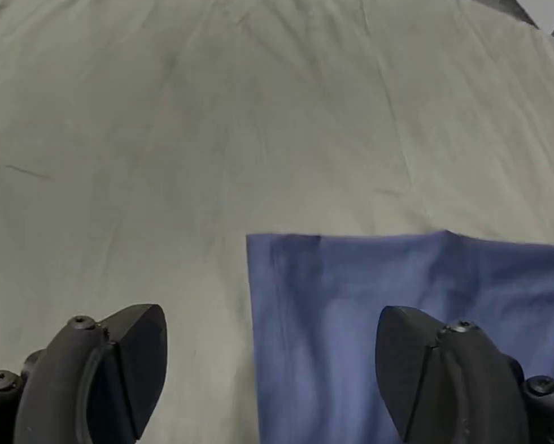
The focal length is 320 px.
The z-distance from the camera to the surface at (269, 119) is 245 millimeters.
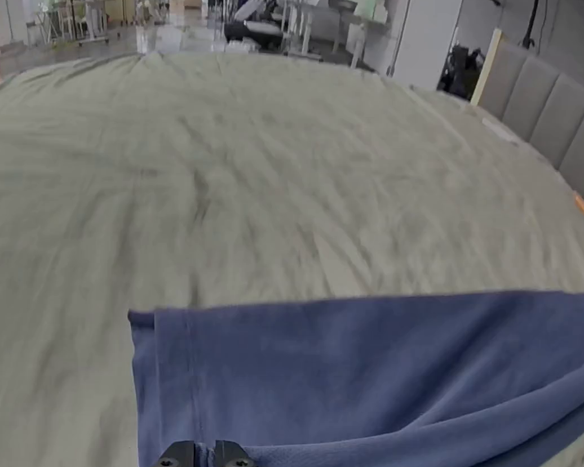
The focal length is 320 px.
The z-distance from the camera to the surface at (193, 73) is 629 millimeters.
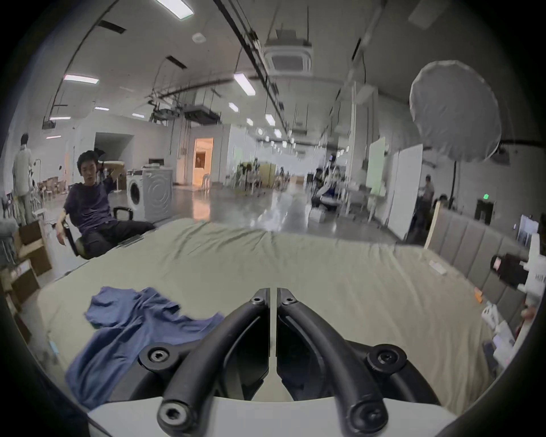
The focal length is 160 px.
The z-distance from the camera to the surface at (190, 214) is 2915 millimeters.
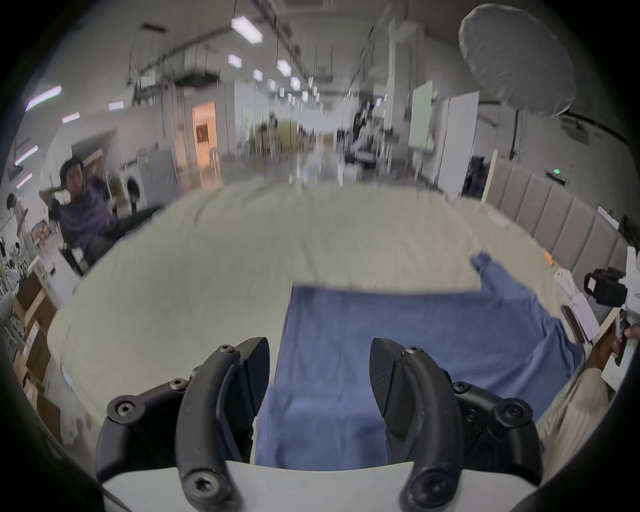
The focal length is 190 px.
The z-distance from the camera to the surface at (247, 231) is 521 millimeters.
